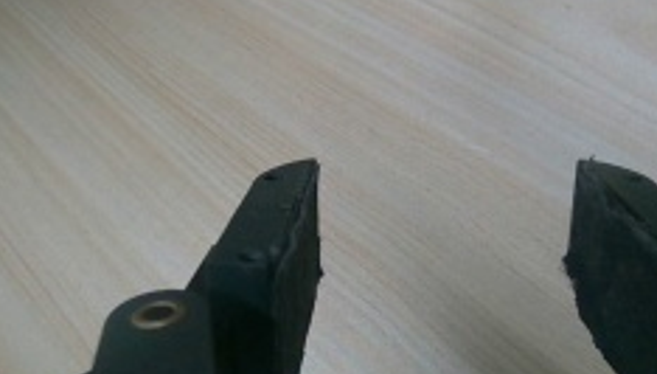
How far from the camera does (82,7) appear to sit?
0.832 feet

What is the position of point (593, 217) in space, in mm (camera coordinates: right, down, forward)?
(36, 4, 79)

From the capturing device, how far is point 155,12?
23.6 cm

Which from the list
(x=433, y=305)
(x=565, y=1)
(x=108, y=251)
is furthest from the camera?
(x=108, y=251)

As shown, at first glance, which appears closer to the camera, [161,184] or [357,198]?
[357,198]

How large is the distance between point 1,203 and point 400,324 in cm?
15.1

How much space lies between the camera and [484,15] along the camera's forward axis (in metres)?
0.181

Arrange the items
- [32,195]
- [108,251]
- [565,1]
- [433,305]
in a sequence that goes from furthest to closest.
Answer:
[32,195] > [108,251] > [565,1] > [433,305]

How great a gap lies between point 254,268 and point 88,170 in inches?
6.13

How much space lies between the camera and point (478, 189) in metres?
0.160

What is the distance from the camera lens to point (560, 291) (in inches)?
5.59

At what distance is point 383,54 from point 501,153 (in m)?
0.052

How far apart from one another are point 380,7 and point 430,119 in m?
0.048

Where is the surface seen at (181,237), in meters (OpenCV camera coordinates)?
(-0.044, 0.015, 0.189)

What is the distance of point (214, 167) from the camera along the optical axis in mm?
196

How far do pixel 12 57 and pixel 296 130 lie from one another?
0.138 metres

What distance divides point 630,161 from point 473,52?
0.056m

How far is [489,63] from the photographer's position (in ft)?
0.570

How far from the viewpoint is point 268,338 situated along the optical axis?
0.259 feet

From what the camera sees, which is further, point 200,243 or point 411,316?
point 200,243

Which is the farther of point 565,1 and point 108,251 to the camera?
point 108,251

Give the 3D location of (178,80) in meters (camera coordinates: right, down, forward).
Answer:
(-0.051, -0.037, 0.217)

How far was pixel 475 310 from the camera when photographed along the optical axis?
0.484 ft
